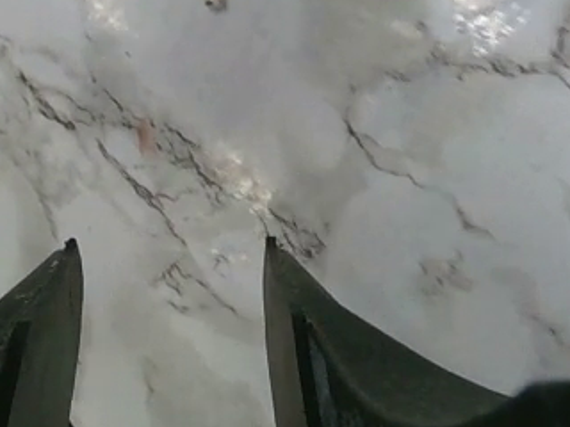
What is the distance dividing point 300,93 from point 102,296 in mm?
100

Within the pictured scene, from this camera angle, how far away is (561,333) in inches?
8.38

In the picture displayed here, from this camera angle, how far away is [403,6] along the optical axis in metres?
0.211

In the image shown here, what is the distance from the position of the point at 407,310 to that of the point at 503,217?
4.0 centimetres

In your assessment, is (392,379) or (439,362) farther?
(439,362)

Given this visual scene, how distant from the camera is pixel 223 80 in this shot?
0.227 metres

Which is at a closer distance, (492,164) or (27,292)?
(27,292)

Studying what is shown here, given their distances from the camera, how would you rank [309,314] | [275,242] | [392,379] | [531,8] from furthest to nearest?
[275,242] > [531,8] > [309,314] > [392,379]

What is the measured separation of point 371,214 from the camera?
221mm

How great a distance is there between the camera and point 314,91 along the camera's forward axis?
0.724ft

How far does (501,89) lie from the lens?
208 mm

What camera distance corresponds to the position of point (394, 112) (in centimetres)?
21.6

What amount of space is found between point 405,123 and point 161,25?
0.086 meters

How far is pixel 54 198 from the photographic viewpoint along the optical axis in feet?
0.810

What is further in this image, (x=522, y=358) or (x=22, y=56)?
(x=22, y=56)

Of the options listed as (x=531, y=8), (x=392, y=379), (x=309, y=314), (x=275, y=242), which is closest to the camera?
(x=392, y=379)

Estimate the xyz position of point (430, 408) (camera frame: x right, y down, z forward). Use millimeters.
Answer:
(14, 19, 72)

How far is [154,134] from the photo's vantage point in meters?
0.235

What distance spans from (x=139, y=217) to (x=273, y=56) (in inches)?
2.83

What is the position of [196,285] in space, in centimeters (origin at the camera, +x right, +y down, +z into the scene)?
(-3.0, 2.4, 23.7)

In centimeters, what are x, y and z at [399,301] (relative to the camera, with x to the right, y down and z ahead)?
(3.5, 2.7, 22.2)

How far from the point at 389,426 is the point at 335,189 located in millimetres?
165

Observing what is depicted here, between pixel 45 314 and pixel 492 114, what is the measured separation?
14.6cm
